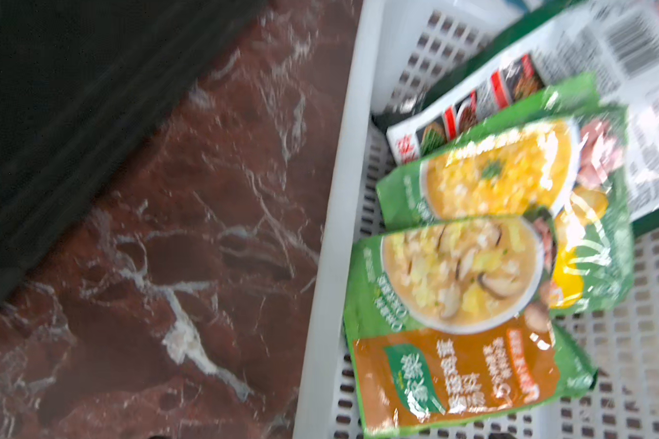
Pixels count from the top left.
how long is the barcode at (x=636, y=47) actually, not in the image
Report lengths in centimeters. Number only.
3.4
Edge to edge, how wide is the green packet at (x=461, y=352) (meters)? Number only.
0.122
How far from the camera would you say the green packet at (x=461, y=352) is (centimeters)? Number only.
21.1
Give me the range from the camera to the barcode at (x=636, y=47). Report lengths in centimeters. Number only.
20.7
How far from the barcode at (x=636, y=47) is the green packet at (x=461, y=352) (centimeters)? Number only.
21.2
